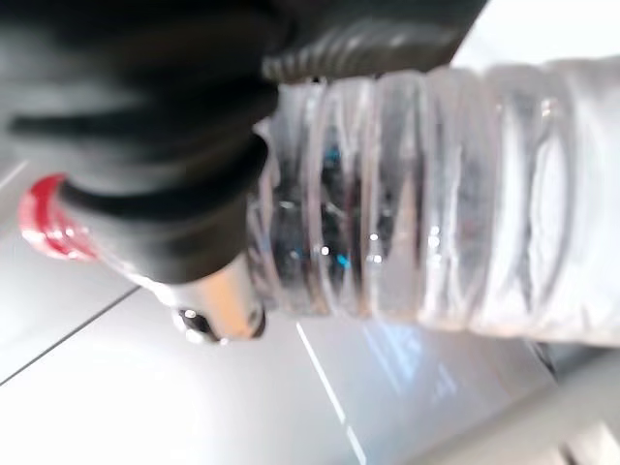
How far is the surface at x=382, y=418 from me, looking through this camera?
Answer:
363 mm
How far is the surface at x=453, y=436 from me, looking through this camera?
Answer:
330 mm
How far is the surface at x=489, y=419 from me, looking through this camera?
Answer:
323 mm
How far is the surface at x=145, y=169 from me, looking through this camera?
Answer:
63 mm
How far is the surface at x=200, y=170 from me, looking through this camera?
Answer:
69 mm
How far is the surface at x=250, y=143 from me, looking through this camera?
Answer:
86 mm
